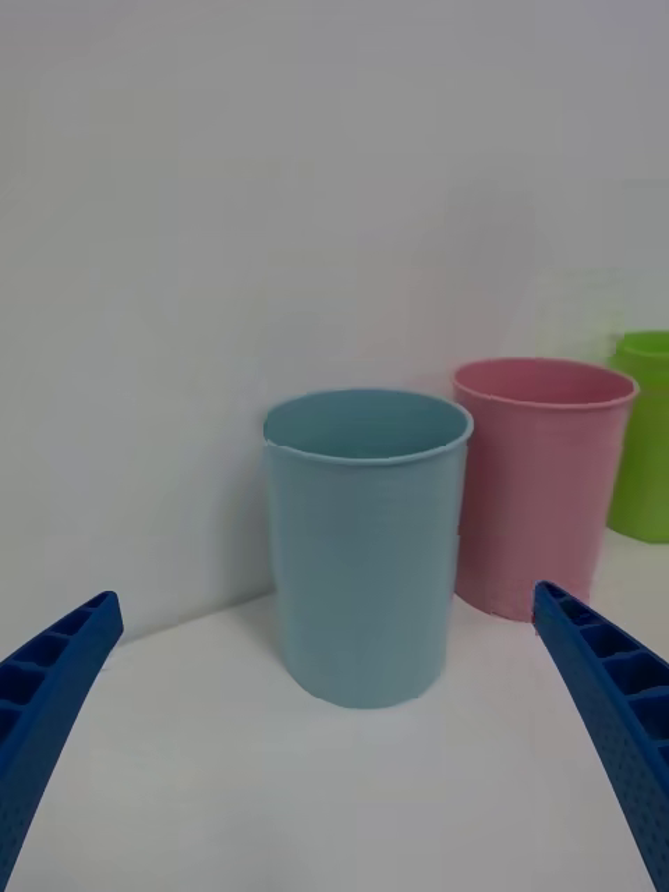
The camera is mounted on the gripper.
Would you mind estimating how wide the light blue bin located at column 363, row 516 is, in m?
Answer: Roughly 0.144 meters.
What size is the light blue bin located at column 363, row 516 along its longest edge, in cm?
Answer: Roughly 26.5 centimeters.
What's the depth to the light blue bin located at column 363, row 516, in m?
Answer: Roughly 0.366 meters.
